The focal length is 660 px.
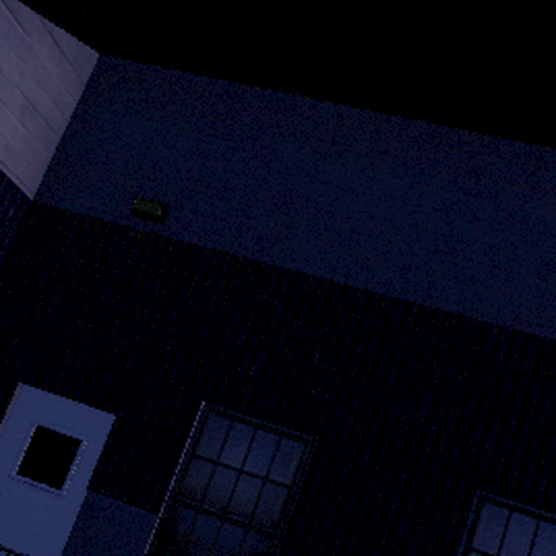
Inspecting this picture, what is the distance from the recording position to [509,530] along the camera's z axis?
7.04 meters

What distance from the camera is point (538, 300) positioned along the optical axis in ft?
26.1

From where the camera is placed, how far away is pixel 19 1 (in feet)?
30.0

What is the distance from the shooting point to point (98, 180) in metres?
9.94

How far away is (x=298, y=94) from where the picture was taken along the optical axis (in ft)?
32.1

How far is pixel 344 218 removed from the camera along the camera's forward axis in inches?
352

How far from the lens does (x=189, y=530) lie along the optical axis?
305 inches

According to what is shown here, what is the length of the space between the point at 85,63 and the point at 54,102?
88 centimetres

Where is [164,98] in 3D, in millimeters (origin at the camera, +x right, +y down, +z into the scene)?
(-1598, -2474, 10311)

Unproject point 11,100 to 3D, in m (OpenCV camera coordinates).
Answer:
(-3.40, -2.18, 9.33)

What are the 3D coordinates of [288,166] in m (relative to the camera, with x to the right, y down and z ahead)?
(0.17, -1.43, 9.43)

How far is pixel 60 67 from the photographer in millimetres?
10103

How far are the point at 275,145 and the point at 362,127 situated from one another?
47.5 inches

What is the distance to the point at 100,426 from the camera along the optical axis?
847cm
